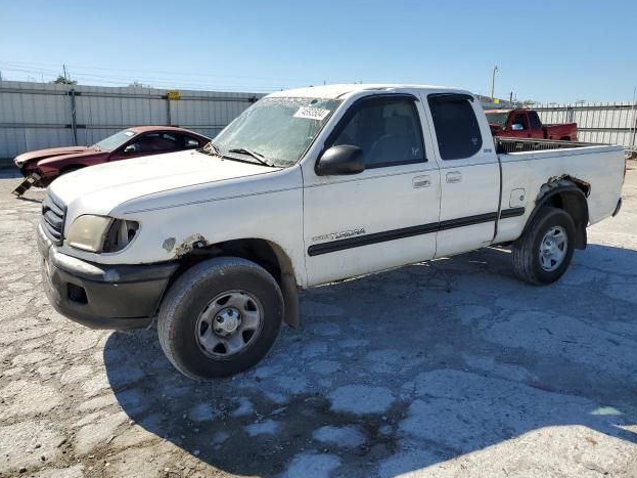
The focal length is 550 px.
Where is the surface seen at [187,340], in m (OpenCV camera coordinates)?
(-0.82, 0.63, 3.42)

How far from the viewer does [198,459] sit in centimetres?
286

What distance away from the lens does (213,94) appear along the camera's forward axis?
771 inches

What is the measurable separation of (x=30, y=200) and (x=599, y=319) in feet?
32.0

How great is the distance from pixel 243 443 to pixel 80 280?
136 centimetres

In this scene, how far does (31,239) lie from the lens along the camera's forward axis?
23.7ft

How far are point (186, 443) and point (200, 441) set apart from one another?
8cm

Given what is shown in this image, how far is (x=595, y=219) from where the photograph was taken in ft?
19.4

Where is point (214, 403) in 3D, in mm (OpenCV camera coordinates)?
(-643, 1016, 3374)

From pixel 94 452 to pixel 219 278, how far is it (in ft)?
3.88

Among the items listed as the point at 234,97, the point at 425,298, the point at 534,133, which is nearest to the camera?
the point at 425,298

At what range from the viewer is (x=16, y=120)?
644 inches

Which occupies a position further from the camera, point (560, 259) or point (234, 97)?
point (234, 97)

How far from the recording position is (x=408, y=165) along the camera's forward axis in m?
4.28

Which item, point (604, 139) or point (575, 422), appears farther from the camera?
point (604, 139)

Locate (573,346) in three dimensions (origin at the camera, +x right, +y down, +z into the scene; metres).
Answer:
(1.95, 0.82, 4.18)

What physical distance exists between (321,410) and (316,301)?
1.87 metres

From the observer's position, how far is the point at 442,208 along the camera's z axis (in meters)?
4.49

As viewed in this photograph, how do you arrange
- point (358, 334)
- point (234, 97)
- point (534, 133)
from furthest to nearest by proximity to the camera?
point (234, 97) > point (534, 133) > point (358, 334)

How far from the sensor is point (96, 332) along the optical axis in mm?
4392

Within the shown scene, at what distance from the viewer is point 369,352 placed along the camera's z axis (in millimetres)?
4069

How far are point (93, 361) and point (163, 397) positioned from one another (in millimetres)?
798

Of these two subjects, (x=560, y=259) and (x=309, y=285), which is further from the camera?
(x=560, y=259)
